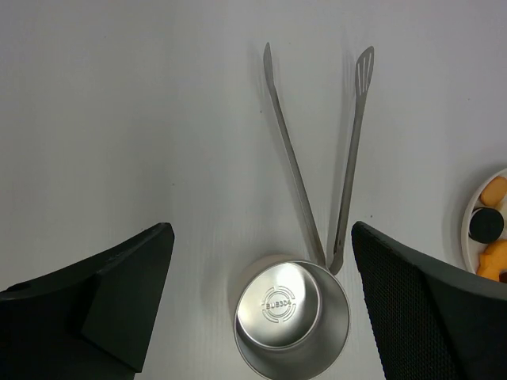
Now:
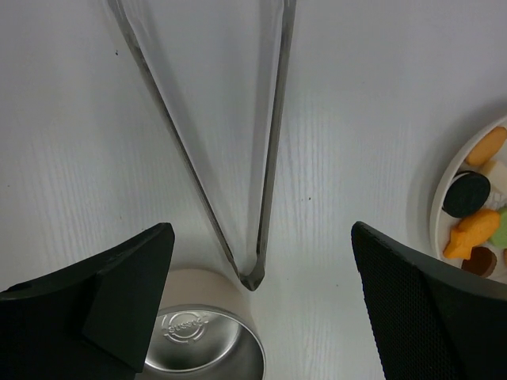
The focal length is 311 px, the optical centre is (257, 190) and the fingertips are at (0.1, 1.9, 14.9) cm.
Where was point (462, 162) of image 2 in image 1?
[477, 200]
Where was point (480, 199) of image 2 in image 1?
[497, 229]
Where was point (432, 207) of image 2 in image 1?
[461, 232]
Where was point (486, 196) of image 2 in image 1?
[501, 227]
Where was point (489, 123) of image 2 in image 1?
[494, 174]
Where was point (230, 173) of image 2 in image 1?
[320, 198]
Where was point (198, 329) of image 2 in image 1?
[287, 308]
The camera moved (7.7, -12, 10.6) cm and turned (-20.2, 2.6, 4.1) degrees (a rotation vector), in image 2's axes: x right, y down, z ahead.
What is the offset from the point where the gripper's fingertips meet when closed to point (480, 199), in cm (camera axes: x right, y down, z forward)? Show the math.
In image 1: (497, 229)
Lens distortion: small
Without the rotation = (497, 229) rotated by (20.2, -2.6, -4.1) degrees = (480, 102)
Disparity in y = 102 - 199 = -97 px
Pixels from centre = 102 - 190 = -88 px
Depth = (focal length * move down - pixels from centre * move ahead) / disparity = (311 * (-12) - (-88) * 10.6) / (-97) = (-3732 - (-932.8)) / (-97) = -2799.2 / (-97) = 28.9 cm
Right of the camera: about 21.1 cm
Down from the camera: about 0.8 cm
From the fingertips = (right, down, depth) - fingertips = (21.1, 0.8, 28.9) - (0.1, 1.9, 14.9) = (21.0, -1.1, 14.0) cm
Would closing now pinch that exact spot? no
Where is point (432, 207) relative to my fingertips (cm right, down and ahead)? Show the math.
In image 1: (461, 232)
Lens distortion: small
Without the rotation = (461, 232) rotated by (20.2, -2.6, -4.1) degrees = (444, 107)
Disparity in y = 107 - 207 = -100 px
Pixels from centre = 107 - 190 = -83 px
Depth = (focal length * move down - pixels from centre * move ahead) / disparity = (311 * (-12) - (-83) * 10.6) / (-100) = (-3732 - (-879.8)) / (-100) = -2852.2 / (-100) = 28.5 cm
Right of the camera: about 16.2 cm
Down from the camera: about 1.5 cm
From the fingertips = (right, down, depth) - fingertips = (16.2, 1.5, 28.5) - (0.1, 1.9, 14.9) = (16.1, -0.4, 13.6) cm
Would closing now pinch that exact spot? no
